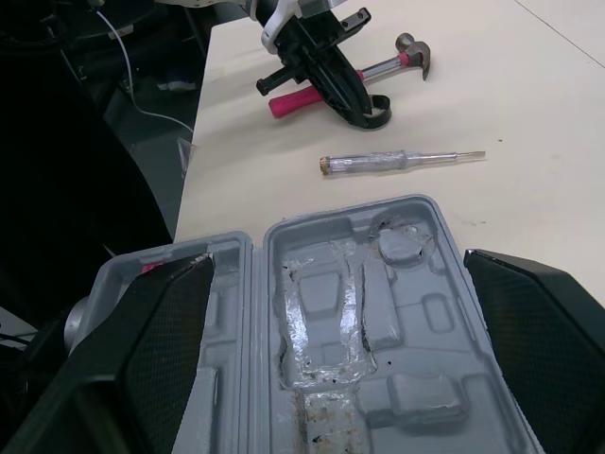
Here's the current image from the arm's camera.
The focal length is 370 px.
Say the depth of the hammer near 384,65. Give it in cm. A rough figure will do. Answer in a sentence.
It's about 39 centimeters away.
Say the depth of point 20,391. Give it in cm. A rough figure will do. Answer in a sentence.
It's about 25 centimeters away.
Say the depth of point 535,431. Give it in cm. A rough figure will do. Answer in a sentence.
It's about 7 centimeters away.
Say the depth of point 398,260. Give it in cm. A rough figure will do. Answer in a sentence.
It's about 23 centimeters away.
